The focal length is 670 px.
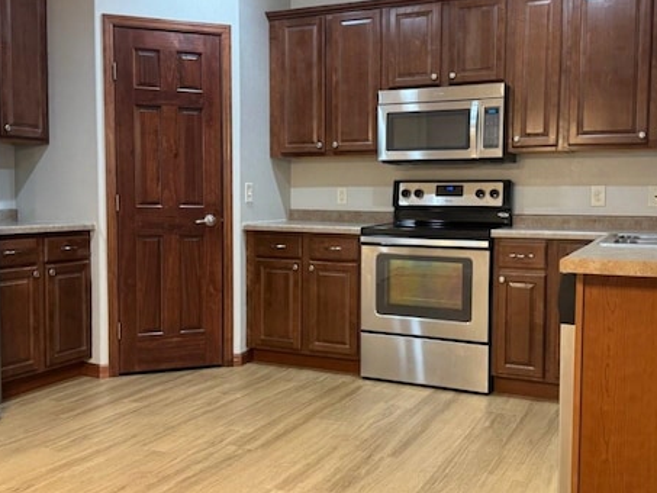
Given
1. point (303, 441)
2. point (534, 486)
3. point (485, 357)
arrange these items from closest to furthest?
1. point (534, 486)
2. point (303, 441)
3. point (485, 357)

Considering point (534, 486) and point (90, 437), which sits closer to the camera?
point (534, 486)

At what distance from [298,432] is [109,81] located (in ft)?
7.46

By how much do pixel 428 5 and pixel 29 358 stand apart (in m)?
3.01

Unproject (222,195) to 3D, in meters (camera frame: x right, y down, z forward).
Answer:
(-0.66, -0.32, 4.16)

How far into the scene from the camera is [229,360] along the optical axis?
13.9 feet

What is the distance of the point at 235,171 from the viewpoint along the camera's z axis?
416 cm

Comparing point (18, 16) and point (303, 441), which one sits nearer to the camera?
point (303, 441)

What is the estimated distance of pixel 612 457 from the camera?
184 centimetres

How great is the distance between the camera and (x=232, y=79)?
412 cm

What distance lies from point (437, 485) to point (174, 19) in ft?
9.83

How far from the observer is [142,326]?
4015 mm

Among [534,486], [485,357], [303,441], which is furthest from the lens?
[485,357]

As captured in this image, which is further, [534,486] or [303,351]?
[303,351]

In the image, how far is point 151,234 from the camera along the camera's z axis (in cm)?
400

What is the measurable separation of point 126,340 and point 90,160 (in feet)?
3.53

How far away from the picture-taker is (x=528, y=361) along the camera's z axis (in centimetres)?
356

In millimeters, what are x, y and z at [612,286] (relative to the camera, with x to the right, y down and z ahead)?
(778, 109, 1820)

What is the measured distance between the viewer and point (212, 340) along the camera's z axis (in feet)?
13.7

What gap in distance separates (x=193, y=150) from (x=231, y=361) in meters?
1.34

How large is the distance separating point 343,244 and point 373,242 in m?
0.21

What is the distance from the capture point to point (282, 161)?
4649 millimetres

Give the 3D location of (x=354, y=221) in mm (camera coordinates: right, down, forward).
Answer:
(179, -174, 4574)
